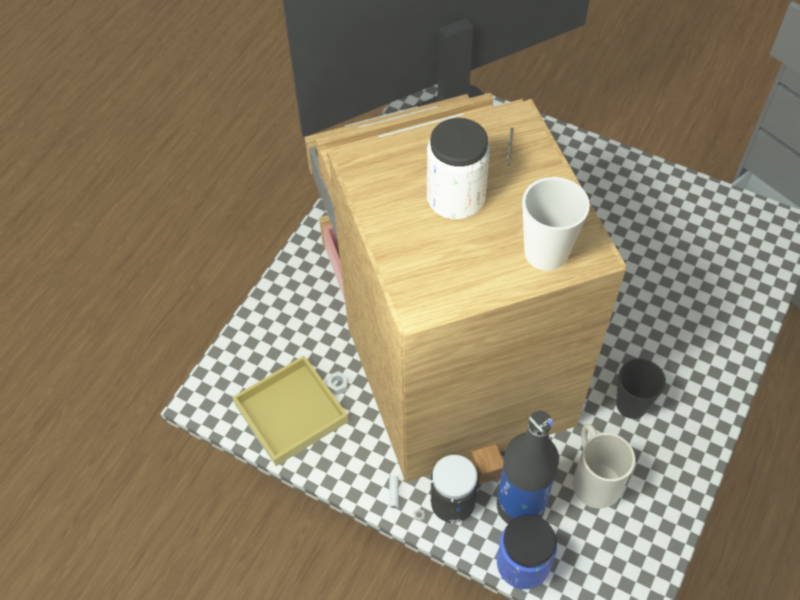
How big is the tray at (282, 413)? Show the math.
Real size ≈ 14.6 cm
Edges: (253, 432), (326, 387)
Size in the image = √((326 - 253)² + (432 - 387)²) = 86 px
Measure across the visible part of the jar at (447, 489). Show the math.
Real size ≈ 6.8 cm
Edges: (431, 489), (477, 489)
Size in the image = 477 - 431 = 46 px
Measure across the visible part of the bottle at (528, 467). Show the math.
Real size ≈ 7.3 cm
Edges: (503, 463), (555, 473)
Size in the image = √((555 - 503)² + (473 - 463)²) = 53 px
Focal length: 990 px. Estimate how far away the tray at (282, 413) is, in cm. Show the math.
Depth = focal length × real size / size in the image = 990 × 14.6 / 86 = 168.1 cm
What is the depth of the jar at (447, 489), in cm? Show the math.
Depth = focal length × real size / size in the image = 990 × 6.8 / 46 = 146.3 cm
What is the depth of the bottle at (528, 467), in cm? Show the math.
Depth = focal length × real size / size in the image = 990 × 7.3 / 53 = 136.4 cm
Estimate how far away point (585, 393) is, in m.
1.53
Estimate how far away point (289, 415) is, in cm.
164.0
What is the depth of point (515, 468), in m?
1.38
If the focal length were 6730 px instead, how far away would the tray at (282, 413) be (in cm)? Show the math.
Depth = focal length × real size / size in the image = 6730 × 14.6 / 86 = 1142.5 cm
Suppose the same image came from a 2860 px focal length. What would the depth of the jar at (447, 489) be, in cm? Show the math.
Depth = focal length × real size / size in the image = 2860 × 6.8 / 46 = 422.8 cm
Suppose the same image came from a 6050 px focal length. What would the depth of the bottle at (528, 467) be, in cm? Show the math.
Depth = focal length × real size / size in the image = 6050 × 7.3 / 53 = 833.3 cm
